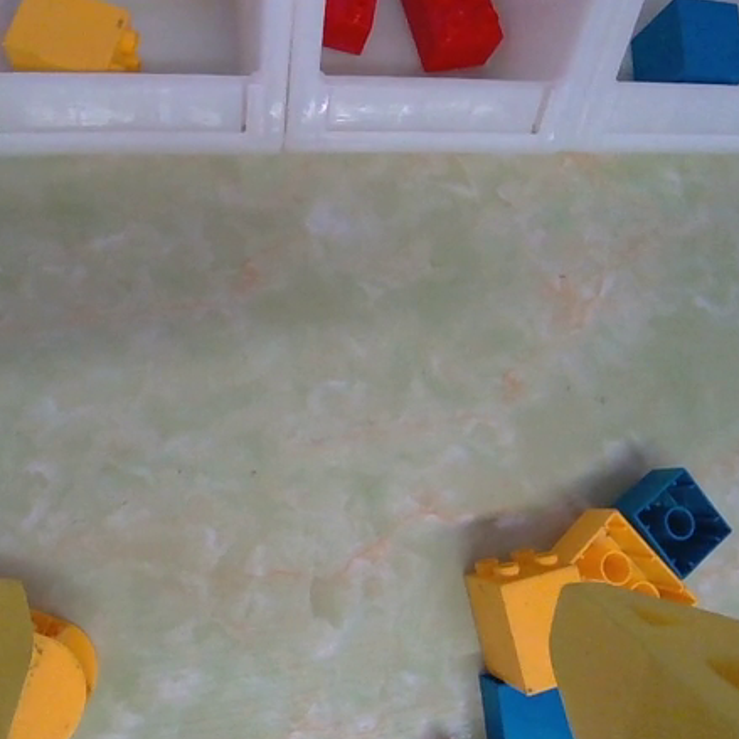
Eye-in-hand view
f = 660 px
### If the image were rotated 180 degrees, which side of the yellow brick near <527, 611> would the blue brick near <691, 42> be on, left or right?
Left

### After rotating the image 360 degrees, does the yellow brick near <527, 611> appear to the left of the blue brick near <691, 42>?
Yes

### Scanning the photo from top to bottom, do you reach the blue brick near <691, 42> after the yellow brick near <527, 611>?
No

